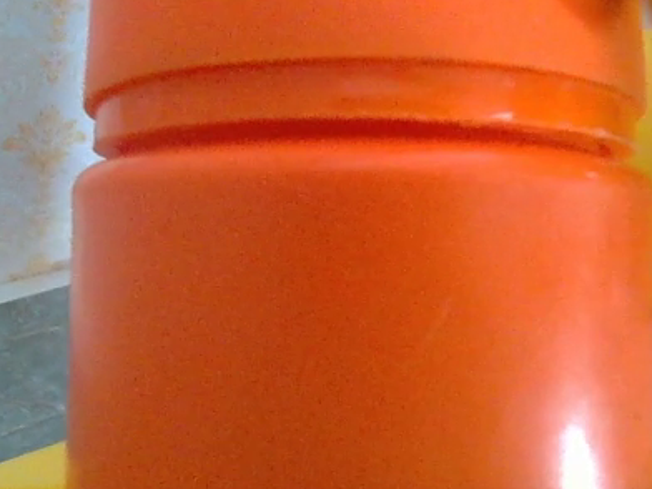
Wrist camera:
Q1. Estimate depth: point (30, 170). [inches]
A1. 18.8

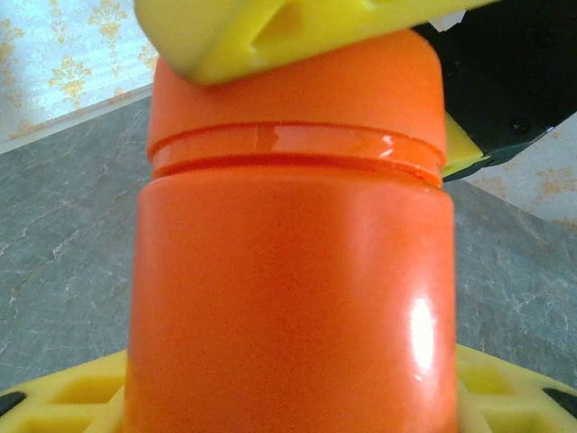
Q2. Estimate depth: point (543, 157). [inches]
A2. 21.9

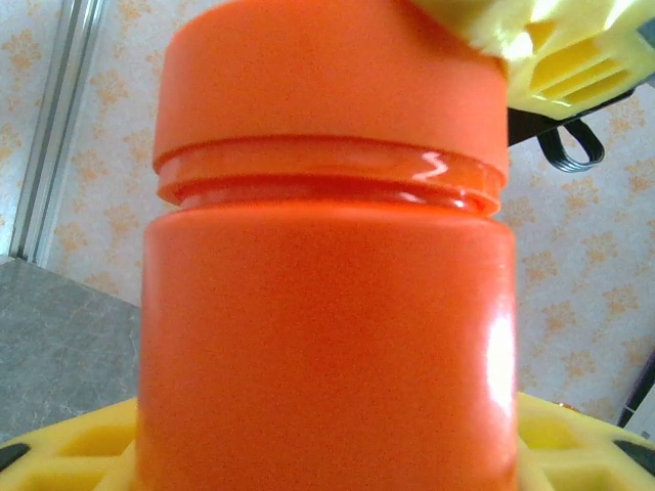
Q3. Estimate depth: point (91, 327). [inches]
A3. 20.2

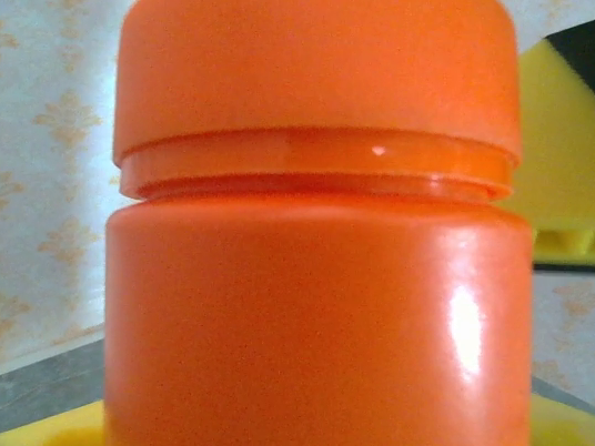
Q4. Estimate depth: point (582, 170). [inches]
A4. 3.4

